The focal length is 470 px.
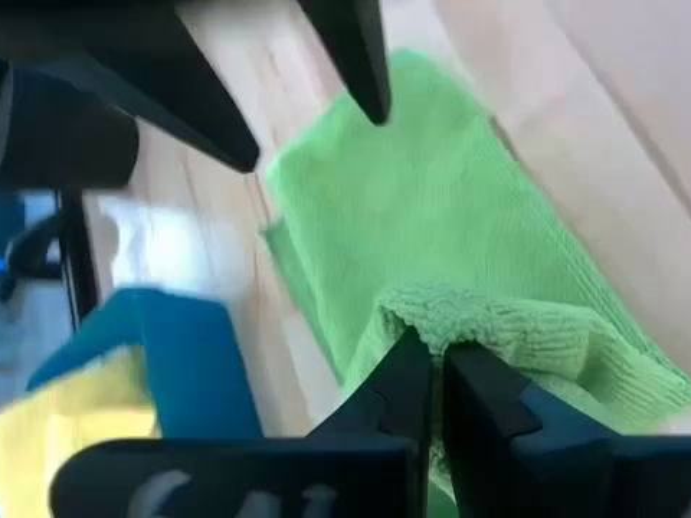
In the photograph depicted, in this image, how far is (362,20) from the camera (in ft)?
0.328

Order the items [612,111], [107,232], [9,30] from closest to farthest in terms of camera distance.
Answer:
[9,30] → [612,111] → [107,232]

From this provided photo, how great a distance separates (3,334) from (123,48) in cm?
360.1

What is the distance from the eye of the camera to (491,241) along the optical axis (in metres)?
0.208

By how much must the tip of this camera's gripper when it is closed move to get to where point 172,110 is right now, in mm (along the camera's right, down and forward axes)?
(-64, -59, 17)

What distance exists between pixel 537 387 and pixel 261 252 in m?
0.263

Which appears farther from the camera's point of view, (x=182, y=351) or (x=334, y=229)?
(x=182, y=351)

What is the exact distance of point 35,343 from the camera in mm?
2893

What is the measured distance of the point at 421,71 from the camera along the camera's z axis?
0.784 ft

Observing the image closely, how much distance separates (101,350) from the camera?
36.1 cm

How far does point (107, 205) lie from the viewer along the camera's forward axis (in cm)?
47.2

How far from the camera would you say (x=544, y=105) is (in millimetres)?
199

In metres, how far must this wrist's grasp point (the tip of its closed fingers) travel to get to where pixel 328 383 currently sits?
0.171

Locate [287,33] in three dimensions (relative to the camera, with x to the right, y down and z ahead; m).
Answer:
(-0.039, -0.151, 0.318)

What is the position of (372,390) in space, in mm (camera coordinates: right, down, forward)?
(4, 20, 71)

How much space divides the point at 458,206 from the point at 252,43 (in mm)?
214

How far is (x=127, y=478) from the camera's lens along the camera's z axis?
3.7 cm

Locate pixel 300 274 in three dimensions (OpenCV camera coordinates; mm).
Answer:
(-27, 9, 290)

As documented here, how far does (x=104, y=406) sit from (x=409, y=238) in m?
0.246

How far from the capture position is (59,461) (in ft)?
1.032

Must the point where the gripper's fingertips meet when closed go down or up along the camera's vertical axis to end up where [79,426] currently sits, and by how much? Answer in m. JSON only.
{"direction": "down", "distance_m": 0.091}

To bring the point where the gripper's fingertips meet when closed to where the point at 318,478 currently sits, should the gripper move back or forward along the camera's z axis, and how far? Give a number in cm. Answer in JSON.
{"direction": "back", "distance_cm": 7.2}

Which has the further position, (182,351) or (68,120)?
(68,120)

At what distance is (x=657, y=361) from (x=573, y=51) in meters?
0.133

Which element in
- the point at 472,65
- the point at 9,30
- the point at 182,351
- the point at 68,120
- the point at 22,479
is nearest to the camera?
the point at 9,30

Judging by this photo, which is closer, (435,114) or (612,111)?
(612,111)
